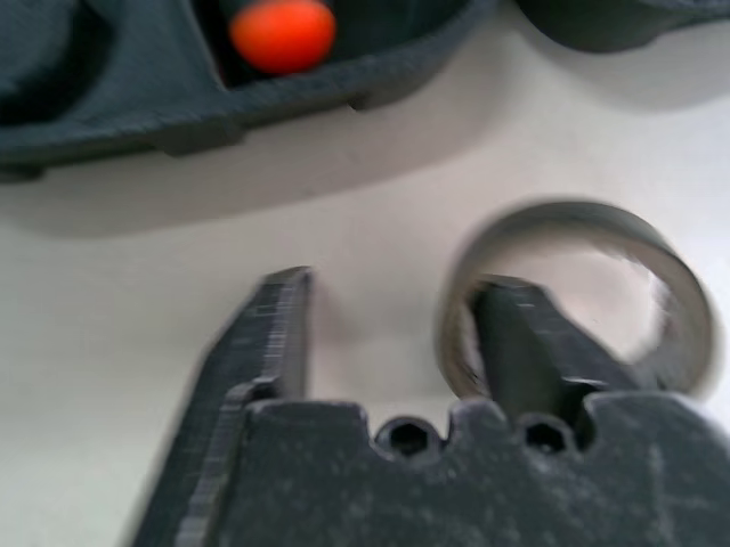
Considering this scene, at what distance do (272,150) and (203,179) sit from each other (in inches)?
0.71

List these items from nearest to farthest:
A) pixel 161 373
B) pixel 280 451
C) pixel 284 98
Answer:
pixel 280 451 → pixel 284 98 → pixel 161 373

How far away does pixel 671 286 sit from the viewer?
0.315 feet

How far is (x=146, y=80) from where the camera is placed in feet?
0.286

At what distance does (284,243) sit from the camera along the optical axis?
10.9 centimetres

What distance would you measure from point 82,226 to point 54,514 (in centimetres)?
6.7

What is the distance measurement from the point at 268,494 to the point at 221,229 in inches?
2.91

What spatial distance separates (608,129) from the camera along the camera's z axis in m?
0.120

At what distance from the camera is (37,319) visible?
103 mm

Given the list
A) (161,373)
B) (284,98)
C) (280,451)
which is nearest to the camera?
(280,451)

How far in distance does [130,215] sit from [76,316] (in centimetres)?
2.7

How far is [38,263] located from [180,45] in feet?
0.200

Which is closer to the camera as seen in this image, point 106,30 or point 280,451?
point 280,451

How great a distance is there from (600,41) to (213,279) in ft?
0.370

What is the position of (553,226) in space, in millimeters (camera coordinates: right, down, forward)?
(42, -9, 98)

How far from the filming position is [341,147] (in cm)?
11.2

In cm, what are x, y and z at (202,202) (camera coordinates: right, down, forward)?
(-3.8, -1.6, 10.8)

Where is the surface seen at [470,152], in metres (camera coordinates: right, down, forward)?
(0.028, -0.030, 0.115)

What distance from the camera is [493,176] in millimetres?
115

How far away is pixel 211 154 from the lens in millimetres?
109

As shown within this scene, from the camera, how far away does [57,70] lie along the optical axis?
0.088 metres

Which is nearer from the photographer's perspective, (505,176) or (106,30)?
(106,30)

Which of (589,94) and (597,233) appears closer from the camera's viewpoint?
(597,233)
